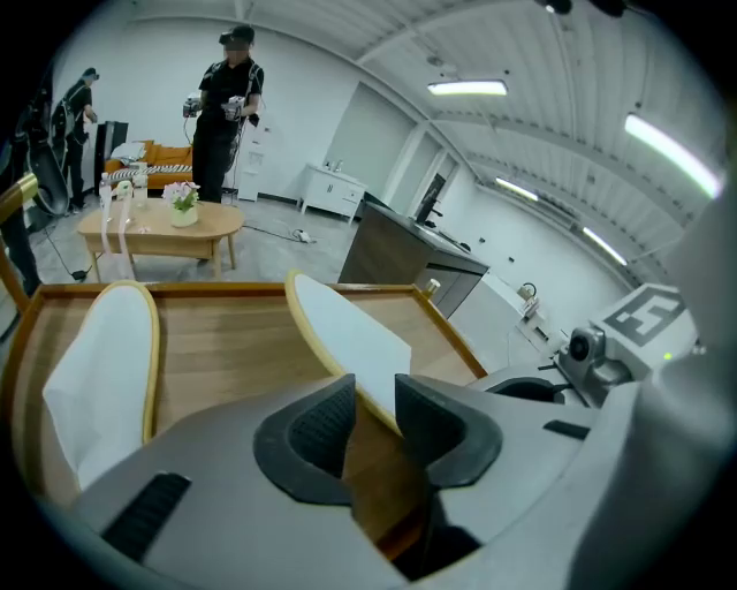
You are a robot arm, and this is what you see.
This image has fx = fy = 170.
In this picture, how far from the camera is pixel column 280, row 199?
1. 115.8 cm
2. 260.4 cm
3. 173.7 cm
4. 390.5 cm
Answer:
2. 260.4 cm
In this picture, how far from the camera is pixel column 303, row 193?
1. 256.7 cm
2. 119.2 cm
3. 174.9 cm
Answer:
1. 256.7 cm
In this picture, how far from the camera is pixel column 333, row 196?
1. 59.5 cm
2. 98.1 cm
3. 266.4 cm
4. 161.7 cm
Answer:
3. 266.4 cm
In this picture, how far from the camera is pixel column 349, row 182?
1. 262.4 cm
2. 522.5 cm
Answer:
1. 262.4 cm
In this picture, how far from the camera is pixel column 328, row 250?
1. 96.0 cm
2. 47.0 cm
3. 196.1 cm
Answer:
3. 196.1 cm
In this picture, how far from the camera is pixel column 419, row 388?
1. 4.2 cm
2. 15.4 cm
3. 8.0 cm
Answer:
3. 8.0 cm
